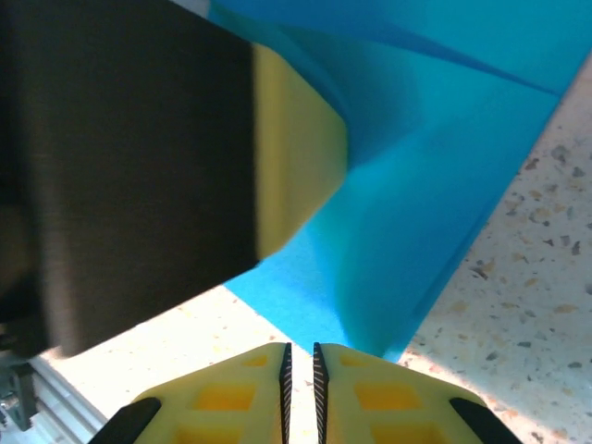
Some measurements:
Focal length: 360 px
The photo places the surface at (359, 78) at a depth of 9 centimetres.
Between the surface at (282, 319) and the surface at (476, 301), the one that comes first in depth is the surface at (476, 301).
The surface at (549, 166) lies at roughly 7 centimetres from the camera.
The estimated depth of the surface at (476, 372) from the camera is 9 centimetres.
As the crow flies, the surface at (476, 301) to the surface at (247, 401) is 6 centimetres.
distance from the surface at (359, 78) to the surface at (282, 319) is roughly 8 centimetres
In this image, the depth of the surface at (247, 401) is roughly 6 centimetres.
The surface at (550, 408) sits 8 centimetres from the camera.
